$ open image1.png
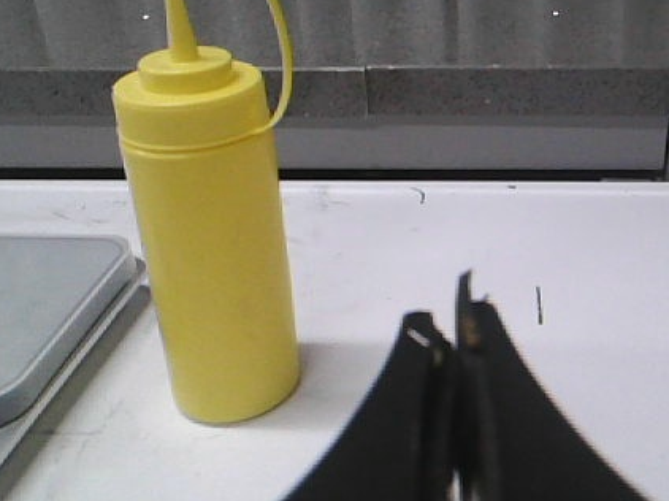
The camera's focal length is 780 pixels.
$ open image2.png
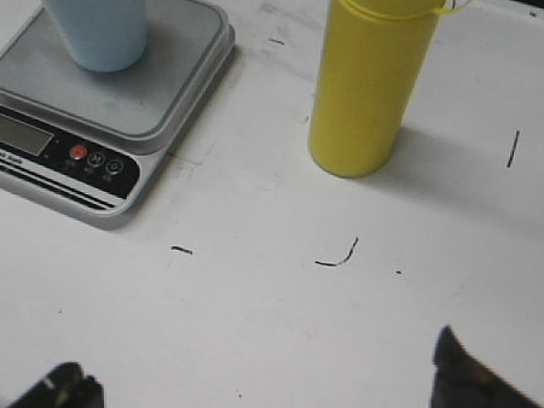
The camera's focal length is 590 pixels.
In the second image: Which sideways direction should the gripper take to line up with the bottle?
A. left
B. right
B. right
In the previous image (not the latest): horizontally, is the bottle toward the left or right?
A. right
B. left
B. left
